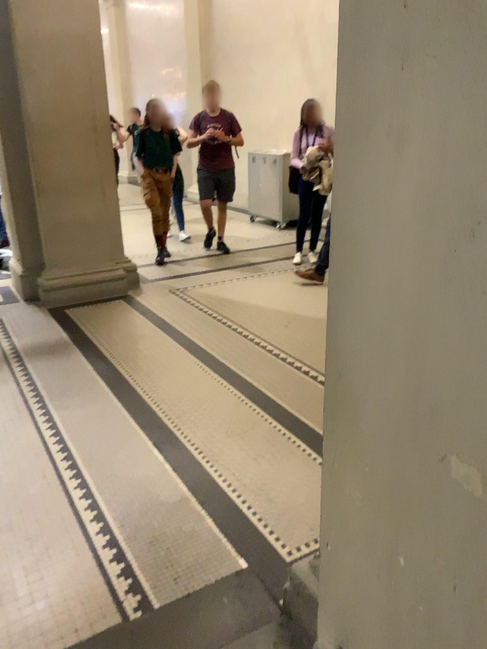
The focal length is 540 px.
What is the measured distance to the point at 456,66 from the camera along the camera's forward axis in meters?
0.71

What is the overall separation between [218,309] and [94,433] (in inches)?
75.5

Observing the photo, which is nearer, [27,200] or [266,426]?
[266,426]

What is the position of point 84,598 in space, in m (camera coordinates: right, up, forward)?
(-0.52, -0.89, 1.76)

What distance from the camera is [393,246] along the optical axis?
0.88 m

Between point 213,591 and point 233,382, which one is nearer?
point 213,591

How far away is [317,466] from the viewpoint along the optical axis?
2422 mm

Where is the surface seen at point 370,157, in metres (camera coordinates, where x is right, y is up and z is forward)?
(0.20, 0.27, 0.88)

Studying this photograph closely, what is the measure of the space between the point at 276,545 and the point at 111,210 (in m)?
3.55

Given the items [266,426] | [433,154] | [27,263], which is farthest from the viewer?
[27,263]

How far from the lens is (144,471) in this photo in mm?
2391

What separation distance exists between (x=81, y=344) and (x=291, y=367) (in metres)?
1.51

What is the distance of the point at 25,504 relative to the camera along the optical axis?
221cm

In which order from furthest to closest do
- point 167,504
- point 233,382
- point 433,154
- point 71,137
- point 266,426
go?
point 71,137 > point 233,382 > point 266,426 > point 167,504 > point 433,154

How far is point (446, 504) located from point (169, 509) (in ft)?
4.86

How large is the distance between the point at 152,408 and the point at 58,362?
0.95 m

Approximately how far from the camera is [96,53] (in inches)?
167

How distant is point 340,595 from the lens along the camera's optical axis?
1.22 meters

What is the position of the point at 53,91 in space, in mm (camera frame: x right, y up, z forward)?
(-1477, 1788, 4195)

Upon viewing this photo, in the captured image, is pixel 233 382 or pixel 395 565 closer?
pixel 395 565

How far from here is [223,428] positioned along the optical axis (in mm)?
2713

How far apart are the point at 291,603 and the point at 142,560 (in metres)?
0.56

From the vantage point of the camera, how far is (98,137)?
4.50 metres
